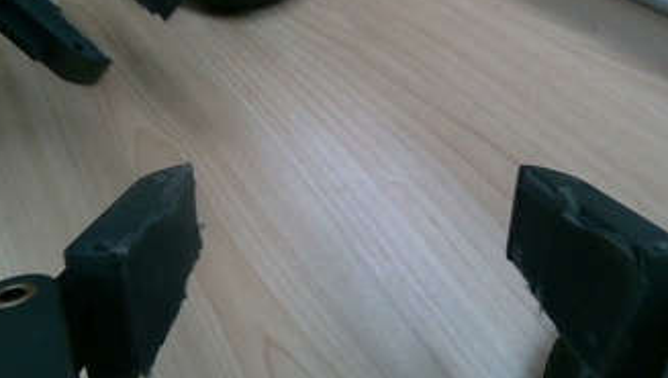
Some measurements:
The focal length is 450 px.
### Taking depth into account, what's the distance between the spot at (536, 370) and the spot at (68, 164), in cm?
Close to 22 cm.

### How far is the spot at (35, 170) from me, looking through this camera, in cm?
Roughly 22 cm.

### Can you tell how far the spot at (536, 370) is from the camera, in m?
Somewhere near 0.15 m.

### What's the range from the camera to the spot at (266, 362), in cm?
About 16 cm.

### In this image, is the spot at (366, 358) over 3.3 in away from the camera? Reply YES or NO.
YES

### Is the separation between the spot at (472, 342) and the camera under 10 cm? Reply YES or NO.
NO

